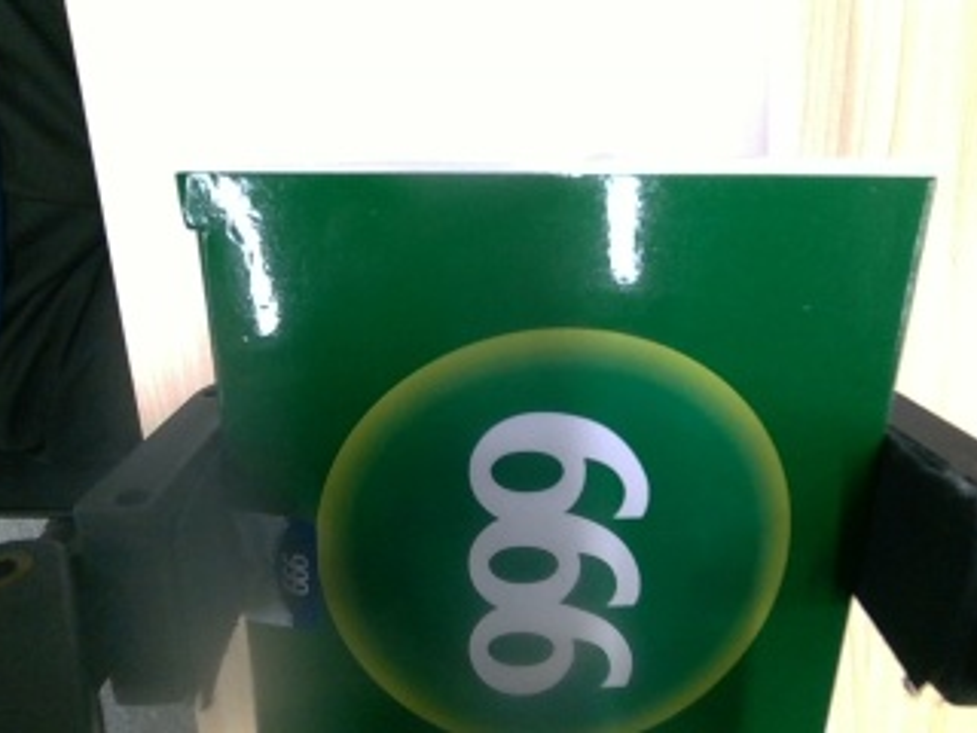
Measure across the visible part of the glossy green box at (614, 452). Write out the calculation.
Actual span ≈ 7.5 cm
Opposite edges: (230, 452), (874, 452)
Apparent span = 874 - 230 = 644 px
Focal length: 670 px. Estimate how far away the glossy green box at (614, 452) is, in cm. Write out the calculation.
Depth = focal length * actual span / apparent span = 670 * 7.5 / 644 = 7.8 cm
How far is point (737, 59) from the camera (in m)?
0.296
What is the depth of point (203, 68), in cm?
29.4
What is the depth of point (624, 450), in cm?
7.4
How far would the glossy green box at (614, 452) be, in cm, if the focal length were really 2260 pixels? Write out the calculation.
Depth = focal length * actual span / apparent span = 2260 * 7.5 / 644 = 26.3 cm
